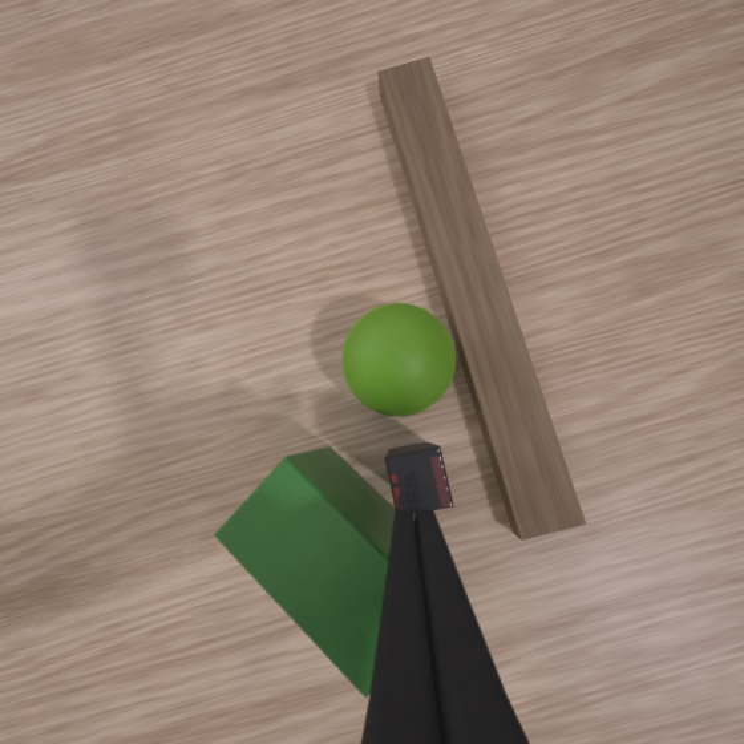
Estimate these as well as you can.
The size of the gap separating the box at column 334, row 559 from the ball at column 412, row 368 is 1.2 inches.
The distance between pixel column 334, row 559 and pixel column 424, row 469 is 1.7 inches.
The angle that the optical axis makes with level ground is 81 degrees.
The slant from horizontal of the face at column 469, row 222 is 0 degrees.
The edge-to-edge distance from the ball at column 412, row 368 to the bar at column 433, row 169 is 0.4 inches.
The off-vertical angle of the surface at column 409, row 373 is 65 degrees.
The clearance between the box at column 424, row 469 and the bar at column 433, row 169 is 1.2 inches.
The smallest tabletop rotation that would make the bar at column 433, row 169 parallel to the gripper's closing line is 77 degrees.
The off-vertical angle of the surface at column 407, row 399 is 38 degrees.
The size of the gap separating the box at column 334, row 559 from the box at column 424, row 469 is 0.3 inches.
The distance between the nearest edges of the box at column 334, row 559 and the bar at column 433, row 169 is 1.8 inches.
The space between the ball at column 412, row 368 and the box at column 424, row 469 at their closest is 0.6 inches.
